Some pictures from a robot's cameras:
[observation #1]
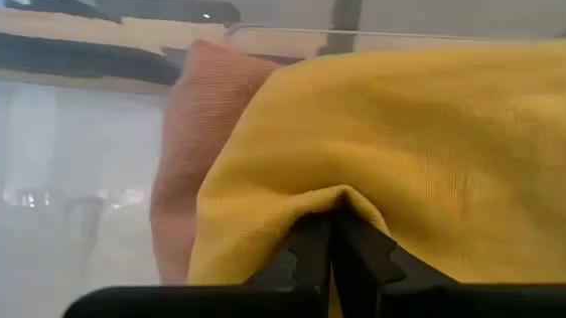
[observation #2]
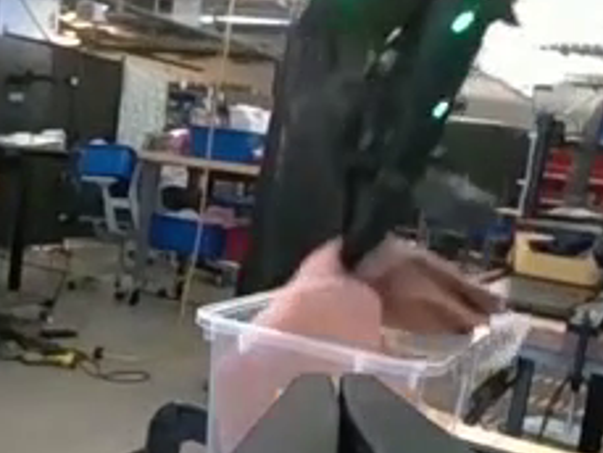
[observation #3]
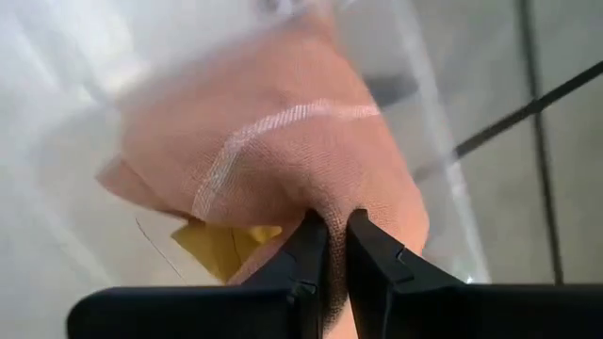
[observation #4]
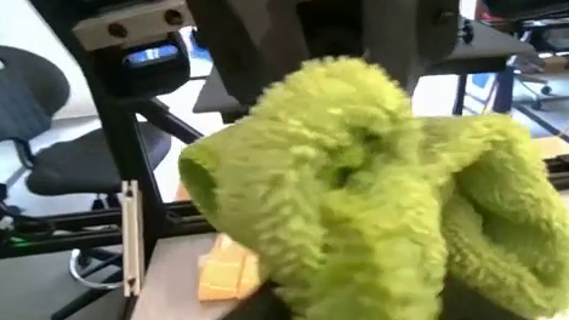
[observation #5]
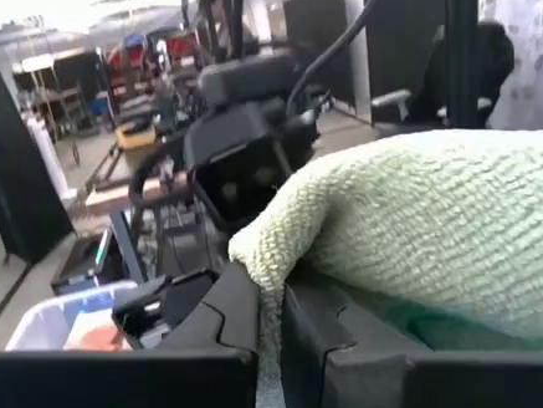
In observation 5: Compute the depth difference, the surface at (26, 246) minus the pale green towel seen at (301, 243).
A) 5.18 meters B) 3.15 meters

B

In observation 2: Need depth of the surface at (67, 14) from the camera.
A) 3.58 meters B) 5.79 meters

B

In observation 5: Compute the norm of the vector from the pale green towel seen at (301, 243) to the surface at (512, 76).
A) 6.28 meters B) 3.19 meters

B

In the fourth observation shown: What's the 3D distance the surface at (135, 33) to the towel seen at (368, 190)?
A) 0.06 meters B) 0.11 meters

B

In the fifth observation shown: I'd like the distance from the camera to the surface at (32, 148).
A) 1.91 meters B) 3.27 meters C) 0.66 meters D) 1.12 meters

B

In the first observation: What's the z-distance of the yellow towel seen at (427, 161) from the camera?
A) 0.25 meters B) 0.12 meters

B

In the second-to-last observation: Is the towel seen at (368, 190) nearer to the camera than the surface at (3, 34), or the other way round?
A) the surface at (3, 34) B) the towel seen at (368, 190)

B

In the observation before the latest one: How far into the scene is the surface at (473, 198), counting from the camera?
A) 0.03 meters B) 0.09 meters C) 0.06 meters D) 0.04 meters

B

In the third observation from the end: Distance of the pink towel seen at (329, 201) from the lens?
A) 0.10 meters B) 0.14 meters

A

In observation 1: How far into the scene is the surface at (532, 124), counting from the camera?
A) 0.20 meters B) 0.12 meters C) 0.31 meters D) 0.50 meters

B

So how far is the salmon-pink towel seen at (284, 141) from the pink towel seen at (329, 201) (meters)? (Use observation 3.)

0.03 meters

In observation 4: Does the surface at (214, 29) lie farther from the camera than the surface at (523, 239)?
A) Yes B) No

A

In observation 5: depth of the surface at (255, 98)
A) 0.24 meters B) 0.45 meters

A

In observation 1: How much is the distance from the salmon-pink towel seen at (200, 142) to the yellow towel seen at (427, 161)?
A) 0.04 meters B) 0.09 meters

B

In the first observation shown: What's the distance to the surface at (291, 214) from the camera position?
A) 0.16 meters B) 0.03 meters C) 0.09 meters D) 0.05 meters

C

